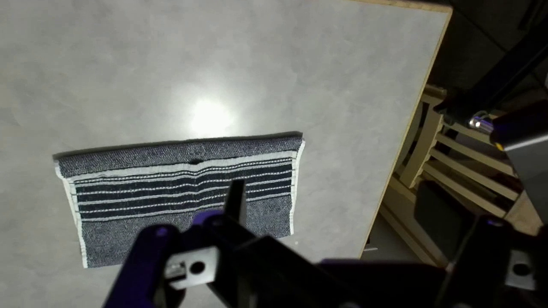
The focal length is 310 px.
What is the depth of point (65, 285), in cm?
64.8
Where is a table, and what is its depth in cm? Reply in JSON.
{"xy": [111, 86], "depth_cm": 46.6}
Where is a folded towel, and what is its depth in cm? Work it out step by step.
Location: (175, 191)
Edges: (71, 211), (297, 182)
Apparent size = sqrt((297 - 71)^2 + (211 - 182)^2) = 228 px
Actual size: about 40.9 cm
Depth = focal length * actual size / apparent size = 310 * 40.9 / 228 = 55.6 cm
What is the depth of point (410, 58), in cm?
59.6
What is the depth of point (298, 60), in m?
0.531
